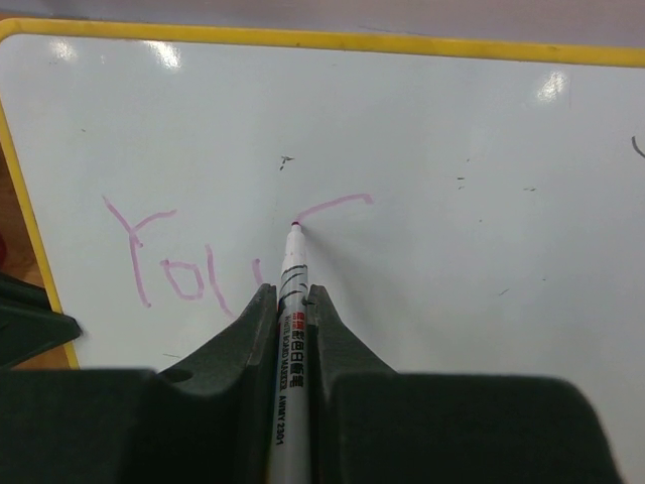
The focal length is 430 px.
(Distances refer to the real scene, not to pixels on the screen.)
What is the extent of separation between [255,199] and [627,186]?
0.150m

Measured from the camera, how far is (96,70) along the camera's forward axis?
17.7 centimetres

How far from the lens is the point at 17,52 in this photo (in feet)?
0.584

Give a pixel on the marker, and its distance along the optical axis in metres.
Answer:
(294,265), 0.154 metres

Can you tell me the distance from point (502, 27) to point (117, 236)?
42.8 centimetres

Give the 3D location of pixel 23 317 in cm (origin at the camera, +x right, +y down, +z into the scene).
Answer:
(-16.5, 4.1, 23.3)

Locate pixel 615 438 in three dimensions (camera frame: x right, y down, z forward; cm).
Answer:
(14.9, 10.0, 22.2)

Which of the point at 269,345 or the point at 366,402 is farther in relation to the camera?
the point at 269,345

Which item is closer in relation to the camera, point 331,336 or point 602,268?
point 331,336

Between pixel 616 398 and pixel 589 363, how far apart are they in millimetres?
26

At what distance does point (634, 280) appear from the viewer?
183 mm

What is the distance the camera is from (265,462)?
0.285 ft

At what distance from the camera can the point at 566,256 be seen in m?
0.183

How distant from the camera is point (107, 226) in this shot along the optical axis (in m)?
0.211

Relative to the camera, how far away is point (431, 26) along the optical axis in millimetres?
464

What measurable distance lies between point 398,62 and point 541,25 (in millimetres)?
365

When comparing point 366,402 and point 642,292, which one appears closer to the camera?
point 366,402

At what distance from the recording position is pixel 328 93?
6.63 inches
